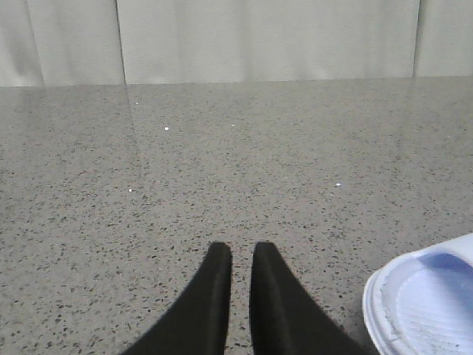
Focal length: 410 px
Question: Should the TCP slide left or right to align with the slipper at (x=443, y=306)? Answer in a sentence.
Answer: To center on the slipper at (x=443, y=306), the arm must translate right.

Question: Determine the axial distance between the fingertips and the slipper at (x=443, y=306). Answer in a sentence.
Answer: To be level with the slipper at (x=443, y=306), the gripper must still advance 5.5 cm.

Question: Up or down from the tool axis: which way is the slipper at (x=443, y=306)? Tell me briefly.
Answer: You'd move down.

